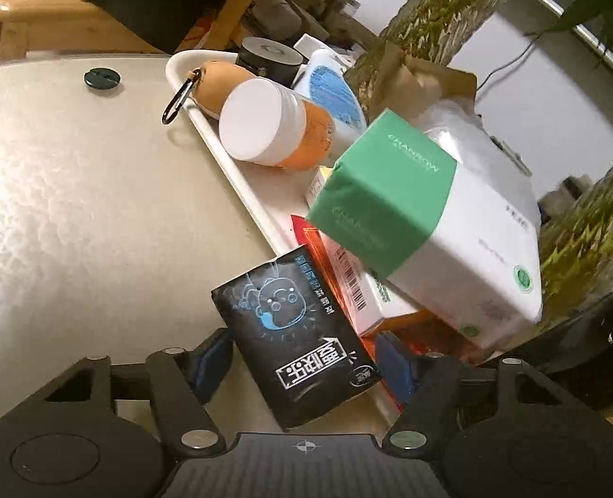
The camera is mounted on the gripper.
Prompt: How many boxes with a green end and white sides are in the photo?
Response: There is one.

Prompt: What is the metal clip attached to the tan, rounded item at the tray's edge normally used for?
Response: Hooking or hanging things

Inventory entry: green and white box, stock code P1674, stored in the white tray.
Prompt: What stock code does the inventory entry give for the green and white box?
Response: P1674

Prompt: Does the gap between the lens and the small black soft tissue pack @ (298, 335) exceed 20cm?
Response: no

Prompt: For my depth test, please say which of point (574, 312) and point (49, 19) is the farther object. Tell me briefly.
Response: The more distant is point (49, 19).

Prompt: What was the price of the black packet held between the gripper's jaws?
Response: Can't tell from the photo

